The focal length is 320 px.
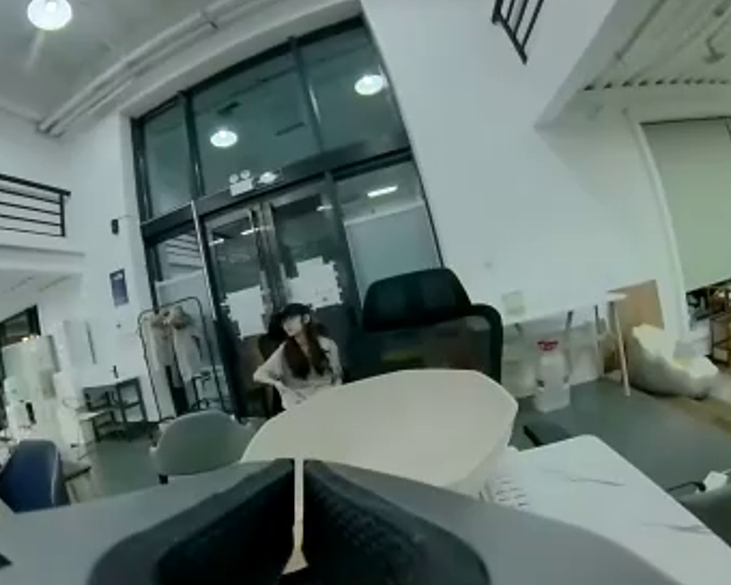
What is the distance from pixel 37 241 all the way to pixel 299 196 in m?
3.228

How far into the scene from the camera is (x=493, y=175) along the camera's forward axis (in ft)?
9.192

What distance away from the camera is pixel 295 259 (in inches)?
130.08

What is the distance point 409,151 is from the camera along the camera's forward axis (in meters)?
3.129

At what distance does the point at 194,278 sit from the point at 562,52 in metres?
4.096

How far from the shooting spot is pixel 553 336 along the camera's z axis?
2467mm

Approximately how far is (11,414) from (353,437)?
6.048m

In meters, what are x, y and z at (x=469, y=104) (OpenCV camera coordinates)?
(1.014, -1.739, 2.817)

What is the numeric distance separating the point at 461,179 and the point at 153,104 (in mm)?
4064

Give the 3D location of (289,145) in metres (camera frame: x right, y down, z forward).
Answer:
(-0.807, -1.651, 3.372)

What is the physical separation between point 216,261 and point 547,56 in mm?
3718

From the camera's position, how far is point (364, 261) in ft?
10.558

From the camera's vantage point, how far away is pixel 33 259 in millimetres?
2619

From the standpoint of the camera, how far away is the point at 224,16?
2.863 m

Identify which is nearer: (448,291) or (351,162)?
(448,291)

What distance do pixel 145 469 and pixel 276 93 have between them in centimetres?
423.4

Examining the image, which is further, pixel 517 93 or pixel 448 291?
pixel 517 93

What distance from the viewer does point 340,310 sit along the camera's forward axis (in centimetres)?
321.6

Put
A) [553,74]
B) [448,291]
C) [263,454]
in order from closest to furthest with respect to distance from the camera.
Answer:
[263,454]
[448,291]
[553,74]

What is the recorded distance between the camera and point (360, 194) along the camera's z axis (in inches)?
127.95

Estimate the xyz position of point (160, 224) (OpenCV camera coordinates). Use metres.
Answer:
(-2.524, -0.877, 3.497)

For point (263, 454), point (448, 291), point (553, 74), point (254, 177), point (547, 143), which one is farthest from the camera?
point (254, 177)

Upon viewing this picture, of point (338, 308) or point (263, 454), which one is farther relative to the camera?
point (338, 308)
